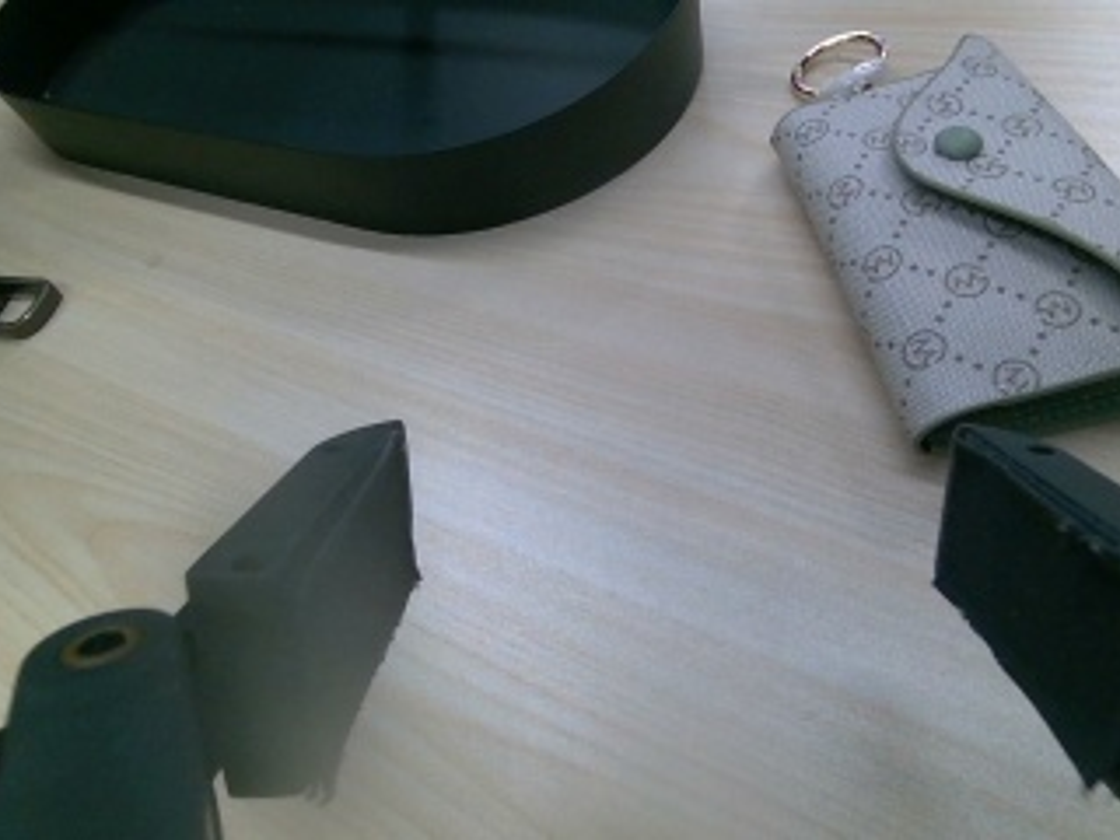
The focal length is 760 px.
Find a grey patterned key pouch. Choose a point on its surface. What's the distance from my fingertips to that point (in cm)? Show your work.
Where the fingertips would meet: at (668, 463), depth ≈ 11.2 cm
Grey patterned key pouch: at (1002, 246), depth ≈ 16.0 cm
Ahead = object depth − fingertip depth = 16.0 − 11.2 = 4.8 cm
Right of the fingertips ≈ 7.5 cm
Down from the fingertips ≈ -4.3 cm
Distance = √(ahead² + right² + down²) = √(4.8² + 7.5² + (-4.3)²) = 9.9 cm
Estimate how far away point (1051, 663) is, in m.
0.08
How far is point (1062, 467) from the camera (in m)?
0.08
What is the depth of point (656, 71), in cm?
21.8
